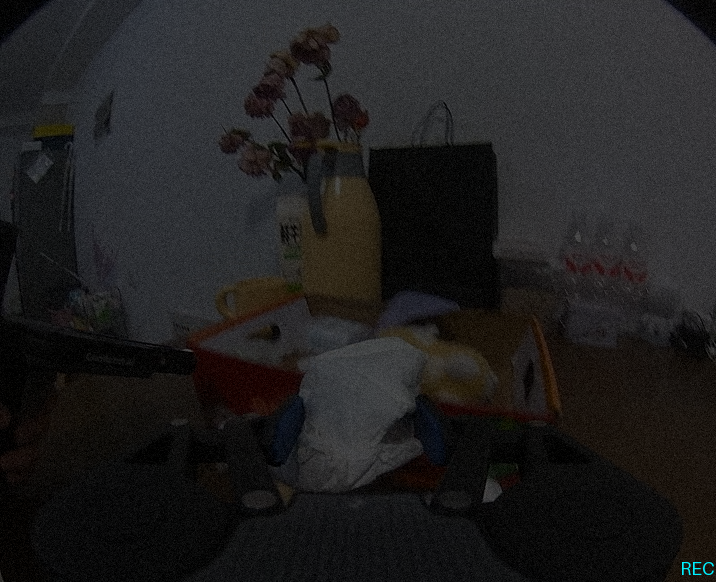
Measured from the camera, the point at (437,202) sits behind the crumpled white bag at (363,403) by 44.0 cm.
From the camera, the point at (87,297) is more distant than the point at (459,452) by 123.4 cm.
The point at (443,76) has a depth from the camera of 56.1 cm.
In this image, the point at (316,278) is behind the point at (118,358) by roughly 40.1 cm.
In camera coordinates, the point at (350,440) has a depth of 11.3 cm.
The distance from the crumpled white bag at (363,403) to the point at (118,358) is 12.8 cm.
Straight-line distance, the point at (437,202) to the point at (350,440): 53.6 cm.
